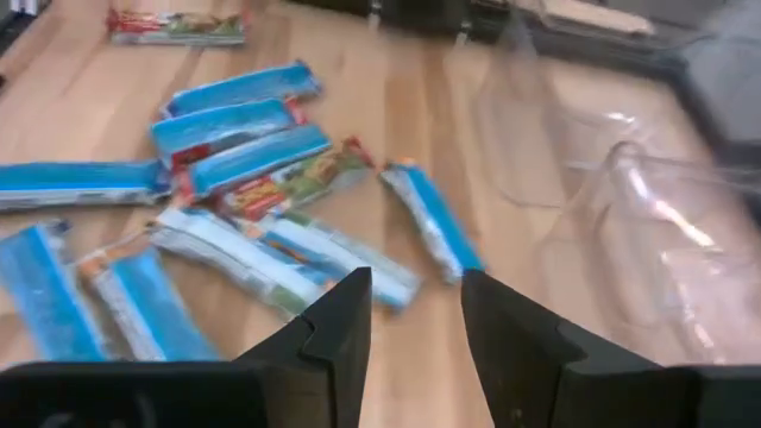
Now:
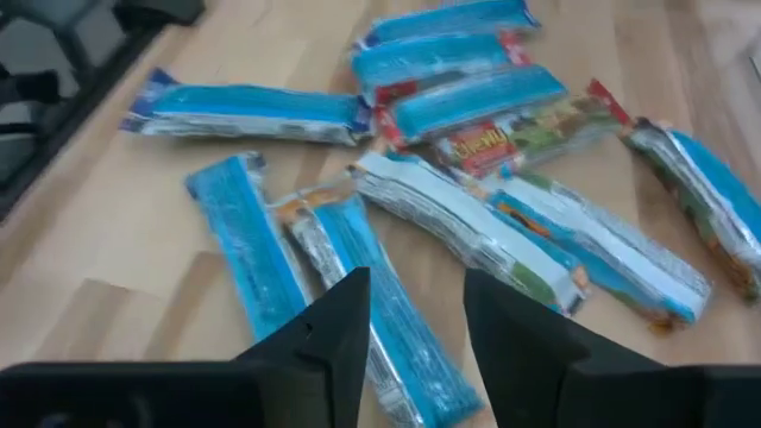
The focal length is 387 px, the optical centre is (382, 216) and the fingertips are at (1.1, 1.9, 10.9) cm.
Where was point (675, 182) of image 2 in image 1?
[407, 208]
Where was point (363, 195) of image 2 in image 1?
[158, 247]
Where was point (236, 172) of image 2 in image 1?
[34, 241]
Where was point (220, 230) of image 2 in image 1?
[20, 292]
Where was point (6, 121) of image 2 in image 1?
out of view
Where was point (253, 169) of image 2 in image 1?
[55, 234]
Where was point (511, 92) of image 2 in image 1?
[287, 149]
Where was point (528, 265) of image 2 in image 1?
[285, 285]
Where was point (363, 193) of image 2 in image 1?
[157, 245]
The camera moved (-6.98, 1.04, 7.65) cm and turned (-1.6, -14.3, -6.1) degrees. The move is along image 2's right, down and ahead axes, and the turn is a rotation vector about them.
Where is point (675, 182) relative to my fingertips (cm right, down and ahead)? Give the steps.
Same point in image 1: (407, 208)
Lens distortion: small
Without the rotation = (407, 208) rotated by (1.6, 14.3, 6.1) degrees = (509, 205)
Parallax in x = 509 - 675 = -166 px
Pixels from centre = 509 - 382 = 127 px
Depth = (focal length * move right - pixels from centre * move ahead) / parallax = (387 * (-6.98) - 127 * 7.65) / (-166) = (-2701.26 - 971.55) / (-166) = -3672.81 / (-166) = 22.1 cm
Right of the camera ~ 17.0 cm
Down from the camera ~ -2.0 cm
Offset = (right, down, depth) - fingertips = (17.0, -2.0, 22.1) - (1.1, 1.9, 10.9) = (15.9, -3.9, 11.2) cm
Would closing now pinch that exact spot? no
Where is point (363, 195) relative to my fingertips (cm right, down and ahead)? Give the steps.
Same point in image 1: (158, 247)
Lens distortion: small
Without the rotation = (158, 247) rotated by (1.6, 14.3, 6.1) degrees = (272, 217)
Parallax in x = 272 - 363 = -91 px
Pixels from centre = 272 - 382 = -110 px
Depth = (focal length * move right - pixels from centre * move ahead) / parallax = (387 * (-6.98) - (-110) * 7.65) / (-91) = (-2701.26 - (-841.5)) / (-91) = -1859.76 / (-91) = 20.4 cm
Right of the camera = (x - centre x) * depth / focal length = (363 - 382) * 20.4 / 387 = -1.0 cm
Down from the camera = (y - centre y) * depth / focal length = (195 - 216) * 20.4 / 387 = -1.1 cm
Offset = (right, down, depth) - fingertips = (-1.0, -1.1, 20.4) - (1.1, 1.9, 10.9) = (-2.1, -3.0, 9.5) cm
Would closing now pinch that exact spot? no
